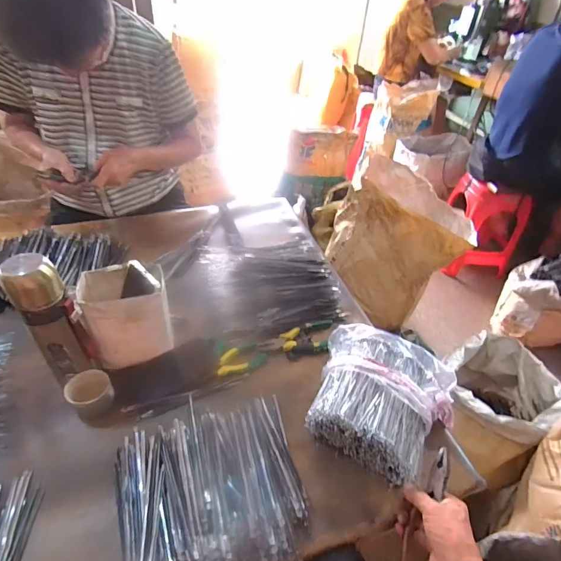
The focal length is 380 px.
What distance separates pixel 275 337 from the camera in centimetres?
70.8

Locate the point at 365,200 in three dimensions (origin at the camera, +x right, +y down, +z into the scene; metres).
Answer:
(0.262, -0.240, 1.158)

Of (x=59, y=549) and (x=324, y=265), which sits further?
(x=324, y=265)

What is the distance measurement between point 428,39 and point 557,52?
94.0 centimetres

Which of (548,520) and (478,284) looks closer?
(548,520)

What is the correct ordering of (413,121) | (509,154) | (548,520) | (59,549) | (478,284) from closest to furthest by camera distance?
(59,549) → (548,520) → (509,154) → (478,284) → (413,121)

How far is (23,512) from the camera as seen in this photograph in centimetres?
46.7

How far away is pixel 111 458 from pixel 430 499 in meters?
0.438

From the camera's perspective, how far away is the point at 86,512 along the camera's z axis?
0.471m

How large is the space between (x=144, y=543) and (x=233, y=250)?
1.752 ft

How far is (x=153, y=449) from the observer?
525mm

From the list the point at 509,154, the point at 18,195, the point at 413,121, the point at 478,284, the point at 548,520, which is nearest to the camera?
the point at 548,520

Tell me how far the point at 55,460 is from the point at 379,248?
0.987 metres

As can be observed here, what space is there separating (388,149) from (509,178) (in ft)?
2.371

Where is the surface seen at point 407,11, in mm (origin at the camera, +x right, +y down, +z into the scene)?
(709, -1484, 2178)

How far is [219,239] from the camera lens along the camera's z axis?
1009 millimetres

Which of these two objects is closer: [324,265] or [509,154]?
[324,265]

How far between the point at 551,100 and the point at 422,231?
1.002 meters

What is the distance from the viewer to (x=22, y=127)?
98.9 cm

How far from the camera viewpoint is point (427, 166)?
6.697 feet

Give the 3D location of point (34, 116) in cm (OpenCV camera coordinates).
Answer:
(-59.6, -39.5, 95.8)

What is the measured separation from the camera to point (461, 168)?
2.113 meters

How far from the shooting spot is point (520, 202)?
5.791 ft
